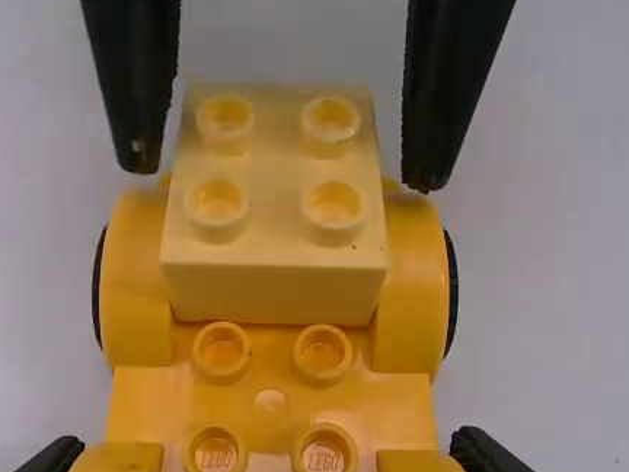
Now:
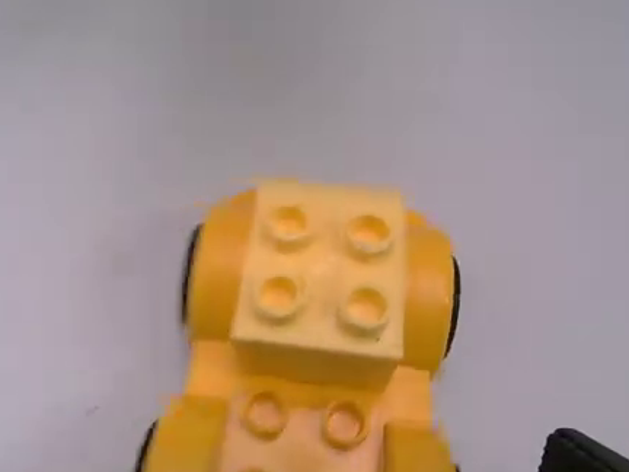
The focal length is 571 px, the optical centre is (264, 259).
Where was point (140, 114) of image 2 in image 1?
out of view
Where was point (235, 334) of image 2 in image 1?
moved
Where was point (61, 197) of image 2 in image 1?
out of view
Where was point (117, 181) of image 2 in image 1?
out of view
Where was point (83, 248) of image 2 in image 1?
out of view
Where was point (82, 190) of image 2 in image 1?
out of view
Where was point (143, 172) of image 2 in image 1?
out of view
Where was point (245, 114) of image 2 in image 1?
[75, 91]
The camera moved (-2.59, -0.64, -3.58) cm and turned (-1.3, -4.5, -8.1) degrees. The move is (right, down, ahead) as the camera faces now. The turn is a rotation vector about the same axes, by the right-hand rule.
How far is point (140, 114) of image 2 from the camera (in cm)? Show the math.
In image 1: out of view, so can't triangulate
Depth ≈ 19.3 cm
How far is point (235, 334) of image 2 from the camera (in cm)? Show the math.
In image 1: it moved, so can't triangulate
Depth ≈ 11.1 cm
